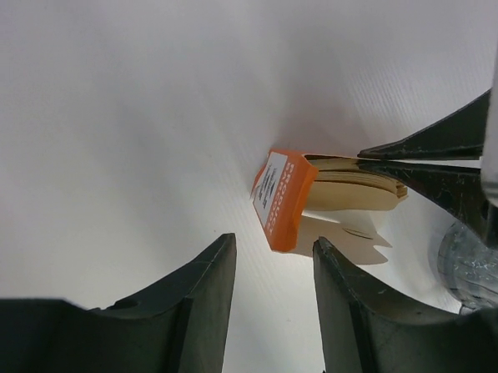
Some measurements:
how much distance between gripper fingers and the filter pack at x=282, y=200
[A] 0.5cm
[B] 3.5cm
[C] 1.9cm
[D] 1.0cm
-> B
